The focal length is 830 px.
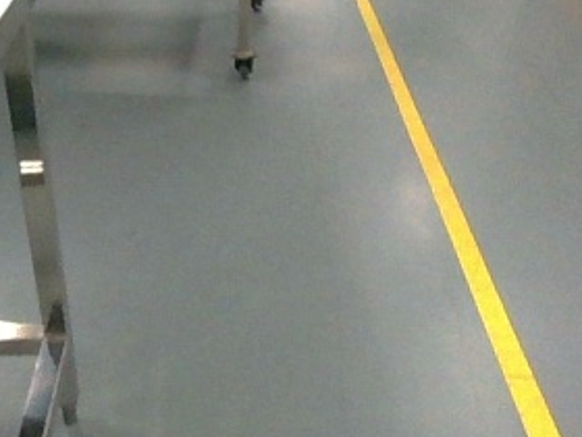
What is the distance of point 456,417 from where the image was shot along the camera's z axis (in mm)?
1520

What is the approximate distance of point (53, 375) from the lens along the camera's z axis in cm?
125.0

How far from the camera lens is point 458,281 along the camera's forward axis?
1.885 meters

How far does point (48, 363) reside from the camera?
1270 millimetres

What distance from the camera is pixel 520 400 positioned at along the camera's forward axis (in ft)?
5.147
